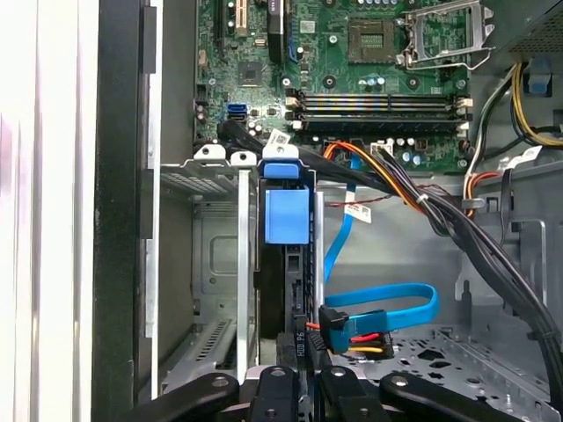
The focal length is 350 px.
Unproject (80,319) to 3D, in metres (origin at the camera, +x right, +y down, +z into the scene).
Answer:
(-0.187, 0.097, 0.324)

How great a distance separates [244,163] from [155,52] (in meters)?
0.065

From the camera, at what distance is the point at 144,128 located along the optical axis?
0.157 meters

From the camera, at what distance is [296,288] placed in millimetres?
172

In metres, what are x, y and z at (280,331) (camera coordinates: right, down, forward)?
(0.000, 0.057, 0.171)

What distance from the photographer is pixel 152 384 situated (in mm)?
156

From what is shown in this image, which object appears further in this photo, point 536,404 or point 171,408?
point 536,404

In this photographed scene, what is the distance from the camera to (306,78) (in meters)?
0.312

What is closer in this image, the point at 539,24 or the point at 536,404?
the point at 536,404

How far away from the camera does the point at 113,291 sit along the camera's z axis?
0.150 m

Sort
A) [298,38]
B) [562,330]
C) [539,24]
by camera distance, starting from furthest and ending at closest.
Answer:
[298,38] → [539,24] → [562,330]

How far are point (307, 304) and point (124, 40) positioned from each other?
0.150 meters

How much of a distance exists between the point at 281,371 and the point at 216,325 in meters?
0.186

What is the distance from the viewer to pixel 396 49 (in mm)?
312

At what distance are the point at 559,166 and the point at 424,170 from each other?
11.5cm

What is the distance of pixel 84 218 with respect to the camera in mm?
327

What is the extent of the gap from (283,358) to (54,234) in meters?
0.288

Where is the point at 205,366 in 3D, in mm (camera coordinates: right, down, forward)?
(-44, 88, 203)

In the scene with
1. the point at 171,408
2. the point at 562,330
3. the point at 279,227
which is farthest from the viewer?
the point at 562,330

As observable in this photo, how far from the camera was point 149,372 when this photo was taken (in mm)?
158

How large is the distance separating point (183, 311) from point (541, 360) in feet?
0.829

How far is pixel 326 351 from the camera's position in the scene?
13.9cm
